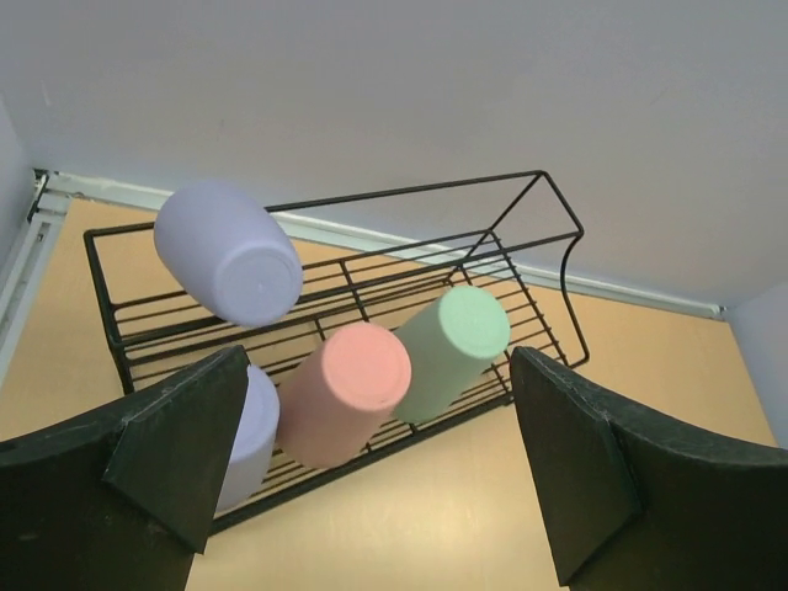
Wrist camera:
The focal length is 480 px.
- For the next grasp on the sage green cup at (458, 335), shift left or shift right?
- Right
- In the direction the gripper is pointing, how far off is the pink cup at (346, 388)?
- ~6.2 cm
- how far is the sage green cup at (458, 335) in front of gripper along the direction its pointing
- ~11.7 cm
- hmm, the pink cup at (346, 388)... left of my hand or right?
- Left
